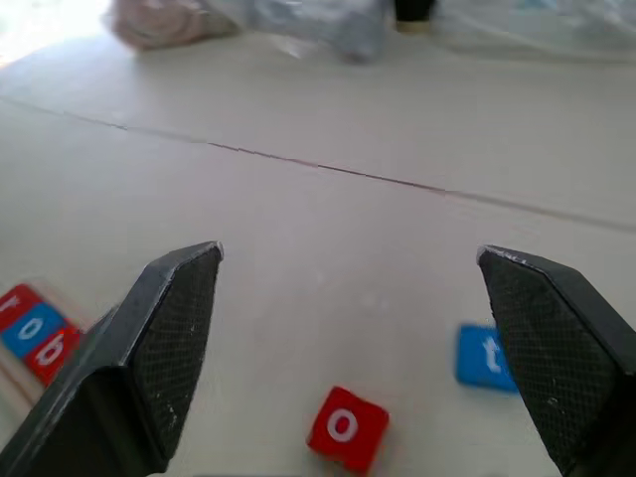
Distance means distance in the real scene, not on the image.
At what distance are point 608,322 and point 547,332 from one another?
0.44 inches

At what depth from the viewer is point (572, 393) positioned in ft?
0.216

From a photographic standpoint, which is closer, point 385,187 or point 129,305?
point 129,305

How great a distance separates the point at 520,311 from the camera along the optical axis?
0.271 ft

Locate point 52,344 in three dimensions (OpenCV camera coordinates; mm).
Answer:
(-162, 66, 240)

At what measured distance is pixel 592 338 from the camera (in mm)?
62

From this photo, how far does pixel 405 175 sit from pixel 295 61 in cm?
24.3

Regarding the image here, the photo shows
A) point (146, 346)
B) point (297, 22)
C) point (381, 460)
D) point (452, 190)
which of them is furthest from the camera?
point (297, 22)

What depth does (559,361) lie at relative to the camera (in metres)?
0.069

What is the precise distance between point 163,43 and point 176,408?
55.6 cm

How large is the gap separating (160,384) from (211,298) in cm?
3.1

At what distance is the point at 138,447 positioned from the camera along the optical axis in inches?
2.56

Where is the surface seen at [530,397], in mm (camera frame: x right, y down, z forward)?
(44, 32, 78)

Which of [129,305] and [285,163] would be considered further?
[285,163]

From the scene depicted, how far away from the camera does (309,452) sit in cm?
17.2

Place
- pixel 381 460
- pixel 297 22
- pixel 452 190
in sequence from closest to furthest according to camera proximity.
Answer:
1. pixel 381 460
2. pixel 452 190
3. pixel 297 22

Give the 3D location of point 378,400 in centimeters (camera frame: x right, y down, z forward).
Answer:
(3.0, 7.5, 18.0)

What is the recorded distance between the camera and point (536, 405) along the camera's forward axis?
7.6 cm

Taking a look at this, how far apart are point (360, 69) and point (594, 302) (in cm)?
39.6

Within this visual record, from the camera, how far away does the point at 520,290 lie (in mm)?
83

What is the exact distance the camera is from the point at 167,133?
1.294ft

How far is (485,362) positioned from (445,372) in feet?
0.060

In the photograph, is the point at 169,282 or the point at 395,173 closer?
the point at 169,282
